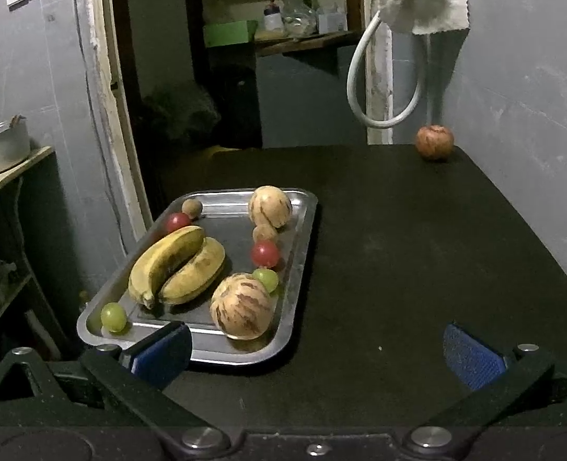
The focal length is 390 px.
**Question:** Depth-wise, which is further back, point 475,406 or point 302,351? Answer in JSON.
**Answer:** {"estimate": "point 302,351"}

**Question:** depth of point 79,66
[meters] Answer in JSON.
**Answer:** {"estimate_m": 0.938}

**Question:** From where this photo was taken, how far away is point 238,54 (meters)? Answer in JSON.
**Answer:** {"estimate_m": 2.115}

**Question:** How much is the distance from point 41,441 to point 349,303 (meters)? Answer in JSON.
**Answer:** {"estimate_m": 0.326}

